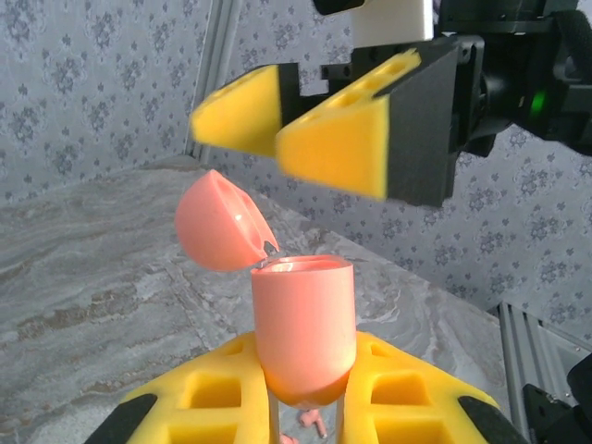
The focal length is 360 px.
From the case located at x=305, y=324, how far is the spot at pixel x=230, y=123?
16.5 cm
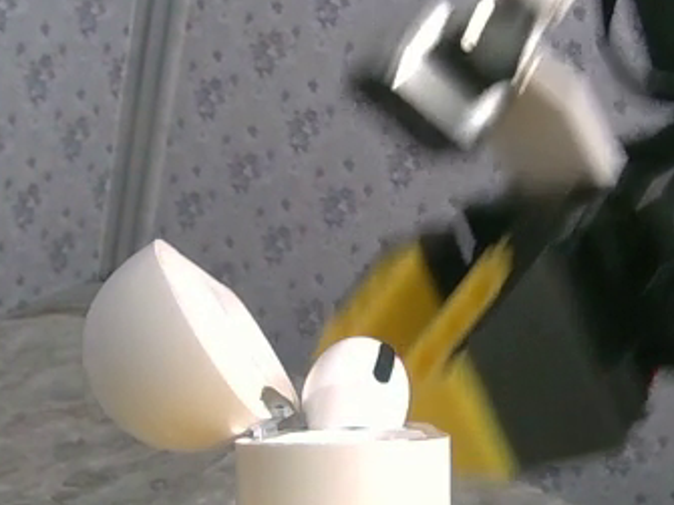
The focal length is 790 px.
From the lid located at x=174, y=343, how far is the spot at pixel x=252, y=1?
79.1 cm
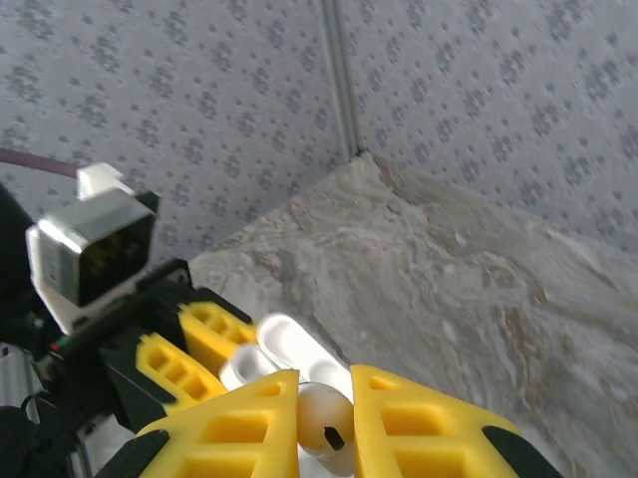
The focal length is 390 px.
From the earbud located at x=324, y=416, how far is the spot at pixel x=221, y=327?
13.6 cm
